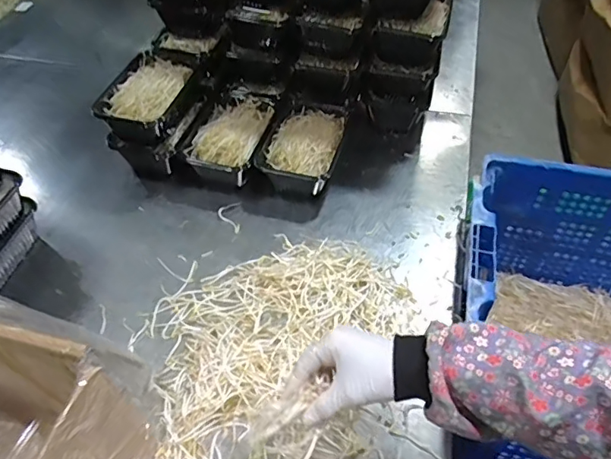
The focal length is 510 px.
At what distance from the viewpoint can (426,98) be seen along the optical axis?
2.847 ft

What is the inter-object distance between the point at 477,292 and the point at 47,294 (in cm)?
58.5

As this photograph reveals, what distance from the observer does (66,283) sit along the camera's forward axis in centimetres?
74.6

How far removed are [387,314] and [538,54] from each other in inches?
93.18

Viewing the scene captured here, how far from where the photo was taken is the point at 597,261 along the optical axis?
87.6 cm

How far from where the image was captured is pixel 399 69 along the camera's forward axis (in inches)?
33.31

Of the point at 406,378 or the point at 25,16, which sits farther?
the point at 25,16

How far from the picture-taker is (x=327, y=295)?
0.70 metres

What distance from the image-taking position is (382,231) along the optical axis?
2.573 ft

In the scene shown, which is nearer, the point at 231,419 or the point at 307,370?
the point at 307,370

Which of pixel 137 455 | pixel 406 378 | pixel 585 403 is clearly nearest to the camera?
pixel 585 403

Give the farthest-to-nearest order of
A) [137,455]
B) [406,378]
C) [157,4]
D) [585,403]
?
[157,4] → [137,455] → [406,378] → [585,403]

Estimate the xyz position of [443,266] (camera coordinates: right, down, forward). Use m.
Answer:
(0.200, 0.053, 0.745)

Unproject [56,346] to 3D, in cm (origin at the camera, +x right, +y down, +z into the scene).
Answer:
(-21.5, 10.1, 44.6)

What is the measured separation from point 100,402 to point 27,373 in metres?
0.11

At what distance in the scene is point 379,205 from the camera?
815 mm

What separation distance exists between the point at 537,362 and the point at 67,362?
1.290 feet

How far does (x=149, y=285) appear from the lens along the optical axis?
28.75 inches

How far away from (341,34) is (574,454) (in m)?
0.67

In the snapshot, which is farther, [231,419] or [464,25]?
[464,25]

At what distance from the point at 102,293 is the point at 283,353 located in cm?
28.2

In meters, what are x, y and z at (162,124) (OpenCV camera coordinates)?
(-0.222, -0.163, 0.798)

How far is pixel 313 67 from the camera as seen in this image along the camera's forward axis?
864 mm
